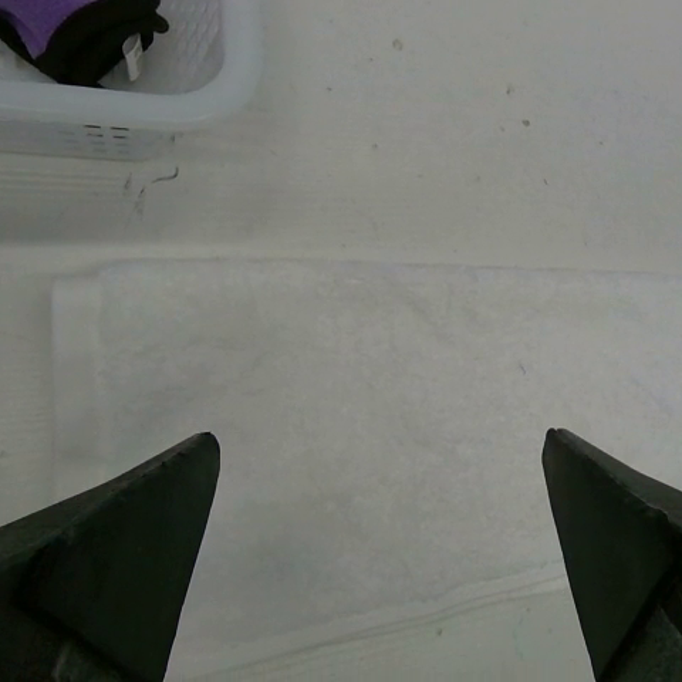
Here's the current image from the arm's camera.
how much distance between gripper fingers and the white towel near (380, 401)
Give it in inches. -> Approx. 6.6 in.
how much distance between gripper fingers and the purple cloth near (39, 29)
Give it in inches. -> Approx. 9.8 in.
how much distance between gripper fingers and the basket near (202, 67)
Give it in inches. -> Approx. 7.4 in.
